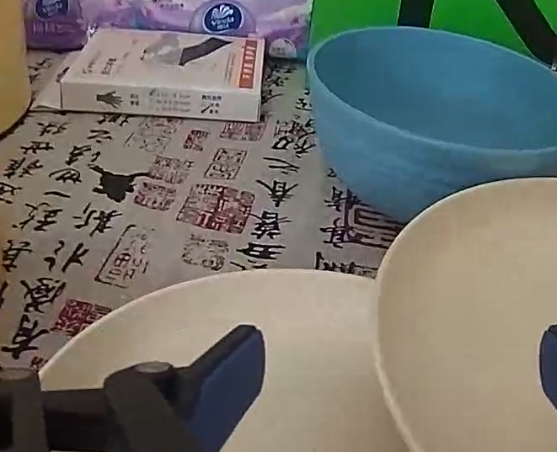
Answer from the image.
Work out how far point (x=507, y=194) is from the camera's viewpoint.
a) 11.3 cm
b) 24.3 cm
b
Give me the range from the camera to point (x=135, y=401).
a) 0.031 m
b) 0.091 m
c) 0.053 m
b
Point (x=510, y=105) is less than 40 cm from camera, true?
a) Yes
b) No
a
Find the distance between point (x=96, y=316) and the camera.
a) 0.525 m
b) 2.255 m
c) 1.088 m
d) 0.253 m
d
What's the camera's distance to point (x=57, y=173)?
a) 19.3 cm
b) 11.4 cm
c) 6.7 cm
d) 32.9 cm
d
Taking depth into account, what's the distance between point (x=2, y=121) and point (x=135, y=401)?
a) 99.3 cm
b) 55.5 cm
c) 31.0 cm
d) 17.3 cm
c
